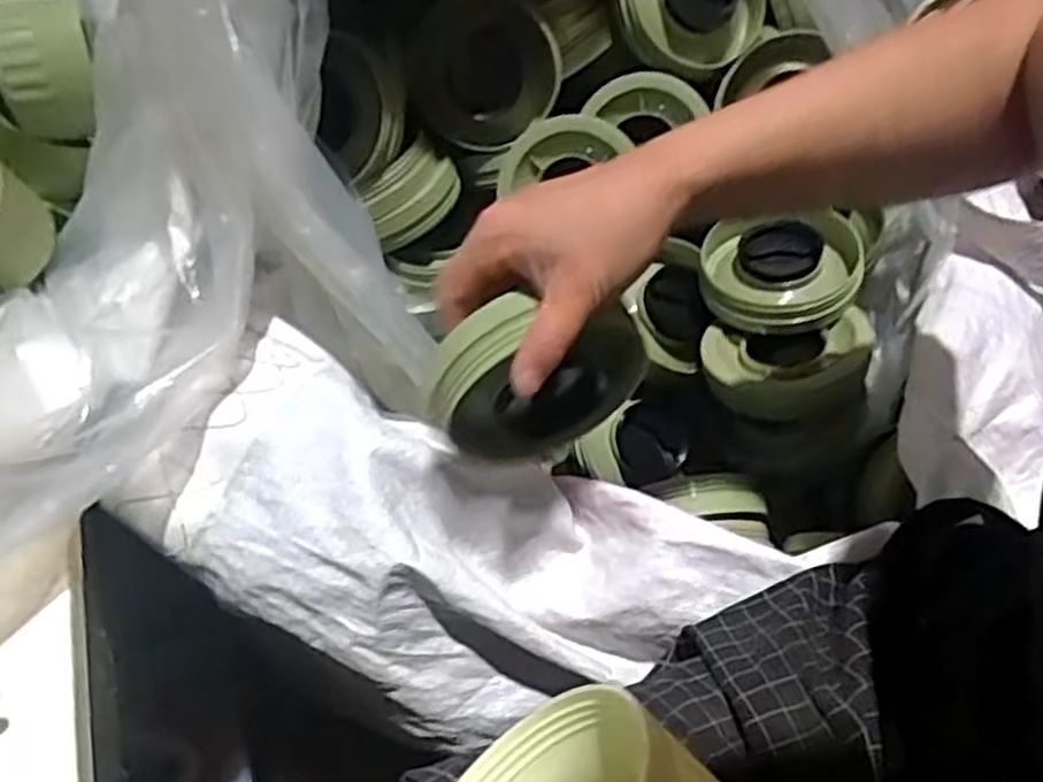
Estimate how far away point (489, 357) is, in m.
0.462
